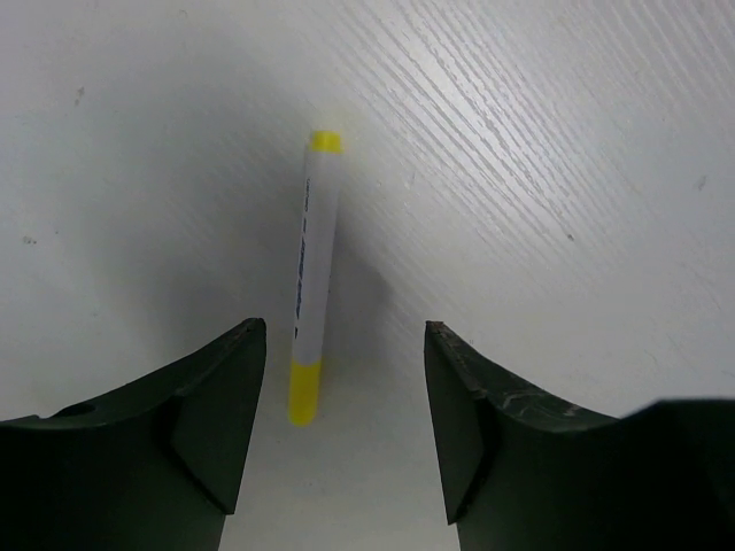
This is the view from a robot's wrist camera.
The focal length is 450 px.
Work out how far the point at (361, 101) is from the camera's viewpoint.

In this image, the depth of the point at (361, 101) is roughly 6.6 in.

In terms of distance to the camera, which is greater: the point at (283, 43) or the point at (385, 334)?

Between the point at (283, 43) and the point at (385, 334), the more distant from the lens is the point at (385, 334).

What's the distance between the point at (655, 225) and the point at (192, 96)?

The distance separating the point at (655, 225) and the point at (192, 96) is roughly 7.4 in.

In this picture, how far from the camera is the point at (655, 225)?

Relative to the camera, the point at (655, 225) sits at a depth of 7.1 in.

